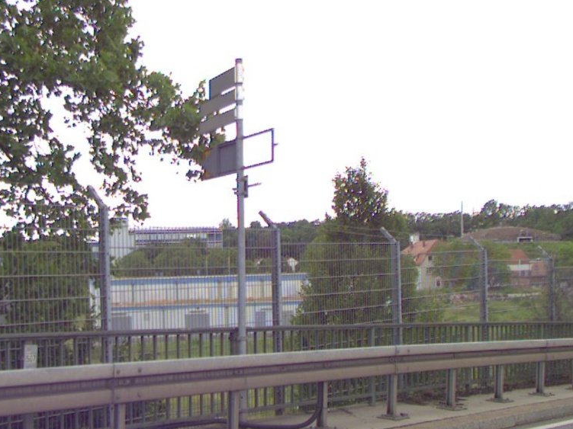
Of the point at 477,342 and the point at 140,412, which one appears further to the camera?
the point at 477,342

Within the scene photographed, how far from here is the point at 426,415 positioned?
8.84m

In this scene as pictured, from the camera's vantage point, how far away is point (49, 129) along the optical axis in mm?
9497

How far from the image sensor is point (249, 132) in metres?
7.86

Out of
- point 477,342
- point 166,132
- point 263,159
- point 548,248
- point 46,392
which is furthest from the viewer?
point 548,248

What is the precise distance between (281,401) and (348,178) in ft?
23.7

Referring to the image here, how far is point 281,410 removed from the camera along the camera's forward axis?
872 cm

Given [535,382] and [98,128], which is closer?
[98,128]

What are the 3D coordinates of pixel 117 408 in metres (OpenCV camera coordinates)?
(-1.54, 1.70, 6.69)

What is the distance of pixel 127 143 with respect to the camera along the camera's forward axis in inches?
481

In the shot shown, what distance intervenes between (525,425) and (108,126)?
645cm

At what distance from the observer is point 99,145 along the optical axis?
12237 millimetres

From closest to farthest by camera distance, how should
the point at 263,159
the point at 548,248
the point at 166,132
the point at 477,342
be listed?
the point at 263,159, the point at 477,342, the point at 166,132, the point at 548,248

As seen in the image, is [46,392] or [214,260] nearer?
[46,392]

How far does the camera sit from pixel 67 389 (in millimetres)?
5309

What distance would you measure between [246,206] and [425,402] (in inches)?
150

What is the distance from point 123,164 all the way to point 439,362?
16.2ft

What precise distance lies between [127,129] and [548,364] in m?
7.02

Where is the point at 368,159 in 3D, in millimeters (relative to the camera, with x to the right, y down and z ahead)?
(1446, -970, 14849)

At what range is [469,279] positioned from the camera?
12.2m

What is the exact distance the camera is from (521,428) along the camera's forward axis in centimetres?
919

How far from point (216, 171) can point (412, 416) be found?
3.44 m

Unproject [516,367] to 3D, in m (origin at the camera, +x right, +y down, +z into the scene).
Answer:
(3.52, 2.34, 12.61)
